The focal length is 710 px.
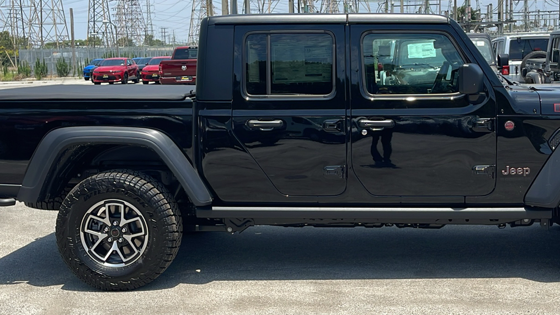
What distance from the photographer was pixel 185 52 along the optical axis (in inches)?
1188

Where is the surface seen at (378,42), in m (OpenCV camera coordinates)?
(0.71, -0.83, 5.07)

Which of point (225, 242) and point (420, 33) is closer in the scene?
point (420, 33)

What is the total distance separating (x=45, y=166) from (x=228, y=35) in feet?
5.26

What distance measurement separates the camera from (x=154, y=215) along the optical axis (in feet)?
17.0

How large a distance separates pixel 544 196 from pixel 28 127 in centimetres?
374

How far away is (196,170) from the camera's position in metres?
5.22

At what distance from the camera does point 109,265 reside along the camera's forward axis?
5308 mm

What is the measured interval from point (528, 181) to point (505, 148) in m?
0.29

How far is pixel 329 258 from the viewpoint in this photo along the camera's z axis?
598cm

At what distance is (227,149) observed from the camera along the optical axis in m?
5.16

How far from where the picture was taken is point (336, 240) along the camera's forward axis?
6.57 metres

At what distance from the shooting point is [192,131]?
518cm

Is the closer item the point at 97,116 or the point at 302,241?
the point at 97,116

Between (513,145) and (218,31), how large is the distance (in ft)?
7.48

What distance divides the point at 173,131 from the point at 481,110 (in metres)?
2.21

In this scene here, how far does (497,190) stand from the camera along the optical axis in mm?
5013

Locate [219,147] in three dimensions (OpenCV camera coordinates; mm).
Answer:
(-432, -73, 5166)

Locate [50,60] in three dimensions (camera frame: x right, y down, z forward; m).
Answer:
(-19.36, -8.25, 61.78)

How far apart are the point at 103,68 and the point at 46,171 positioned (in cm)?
4001

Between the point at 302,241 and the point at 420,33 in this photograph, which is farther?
the point at 302,241
